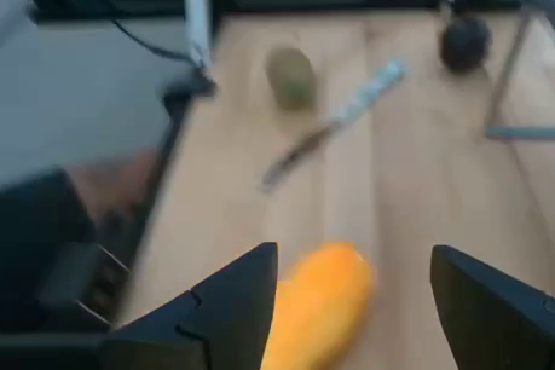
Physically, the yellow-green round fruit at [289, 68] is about 6.6 cm in length.
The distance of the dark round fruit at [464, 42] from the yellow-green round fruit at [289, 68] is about 19.3 cm.
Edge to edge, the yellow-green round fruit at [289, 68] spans 4.7 cm.
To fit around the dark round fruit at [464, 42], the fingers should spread 5.2 cm.
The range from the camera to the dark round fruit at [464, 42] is 42.4 cm.
